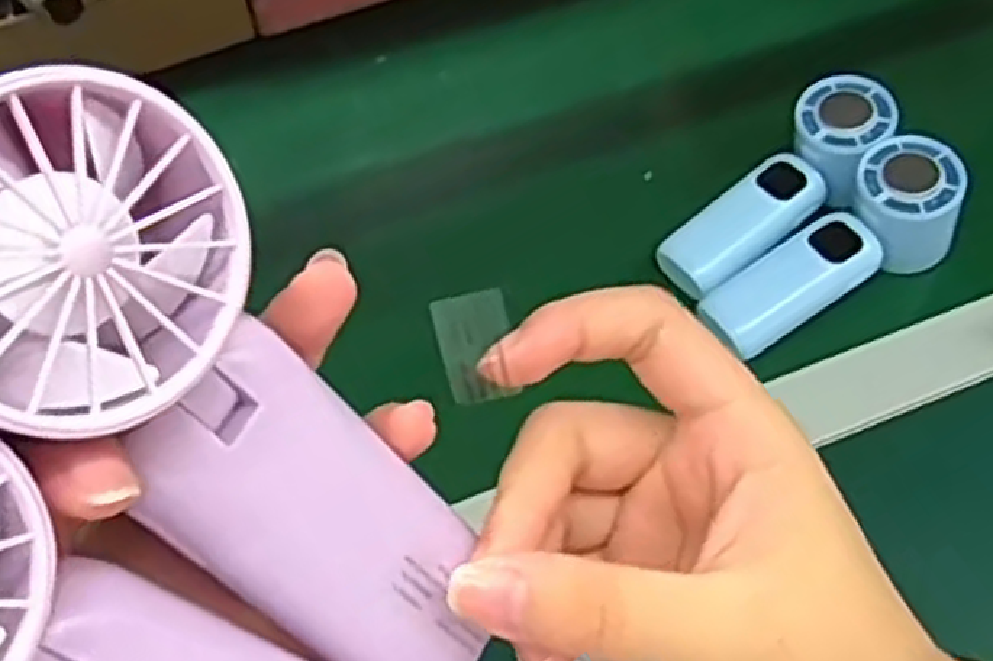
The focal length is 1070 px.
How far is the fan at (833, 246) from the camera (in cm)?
56.6
